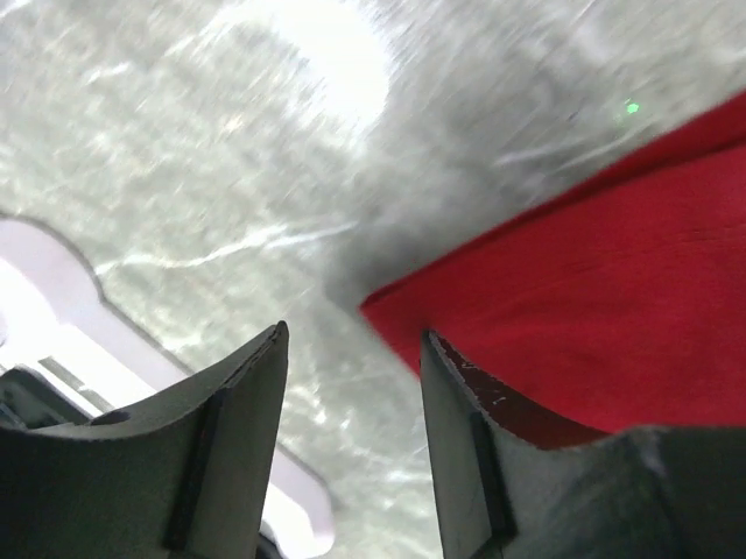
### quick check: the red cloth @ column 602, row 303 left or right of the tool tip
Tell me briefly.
Right, I think.

